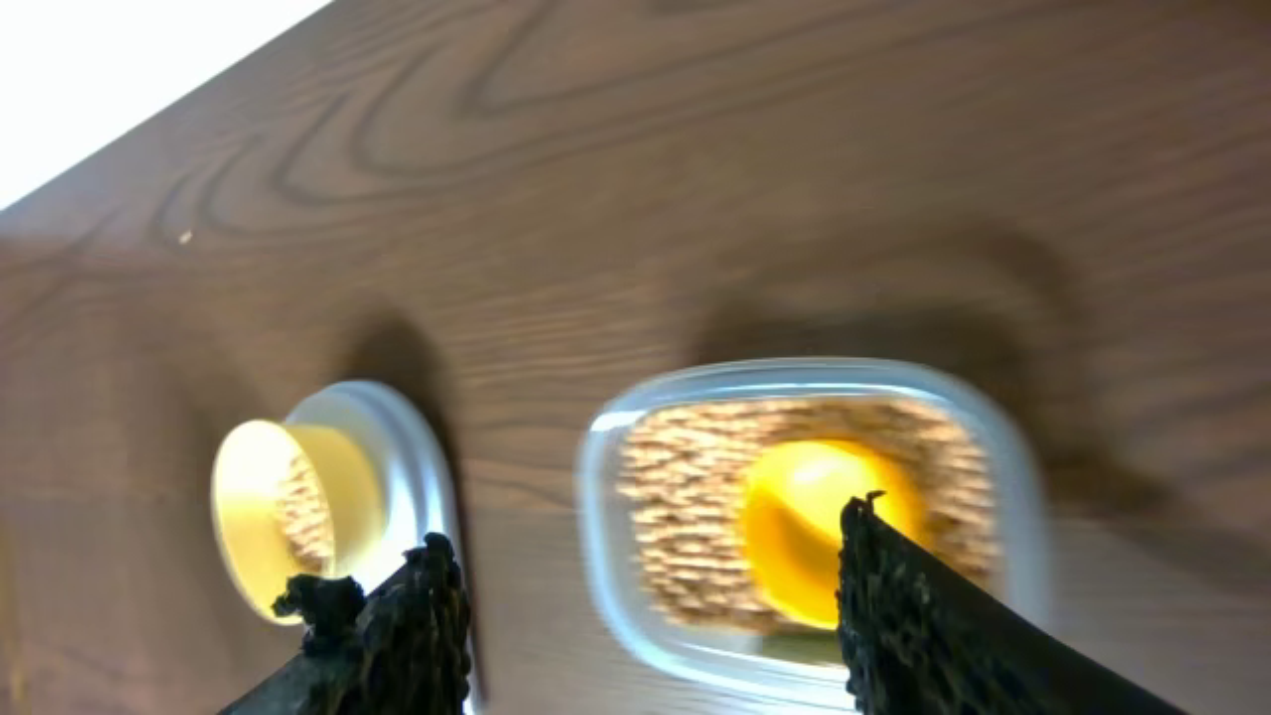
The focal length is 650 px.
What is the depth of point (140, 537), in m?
0.644
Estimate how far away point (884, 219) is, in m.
0.268
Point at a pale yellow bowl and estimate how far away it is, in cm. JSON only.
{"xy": [263, 445], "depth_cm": 39.6}
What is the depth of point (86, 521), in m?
0.707
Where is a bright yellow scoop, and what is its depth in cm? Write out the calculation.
Pixel: (805, 477)
Opposite edges: (755, 578), (885, 462)
Size in pixels = sqrt((885 - 755)^2 + (578 - 462)^2) = 174 px
Actual size: about 6.6 cm
Depth = focal length * actual size / size in pixels = 650 * 6.6 / 174 = 24.7 cm
